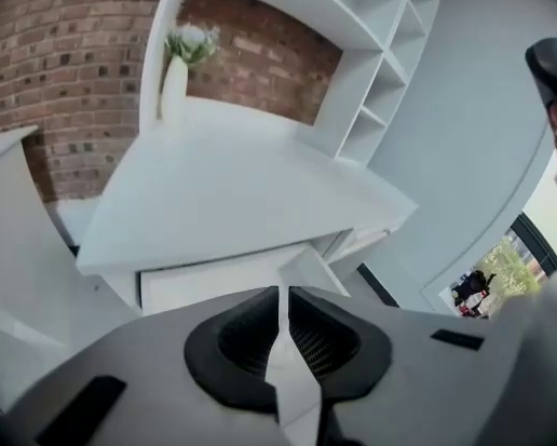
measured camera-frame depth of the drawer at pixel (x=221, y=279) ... 0.286 meters
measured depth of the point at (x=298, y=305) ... 0.098 meters
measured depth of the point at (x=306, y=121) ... 0.766 meters
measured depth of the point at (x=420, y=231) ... 0.845 meters
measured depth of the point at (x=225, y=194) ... 0.236 meters
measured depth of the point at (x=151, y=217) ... 0.161 meters
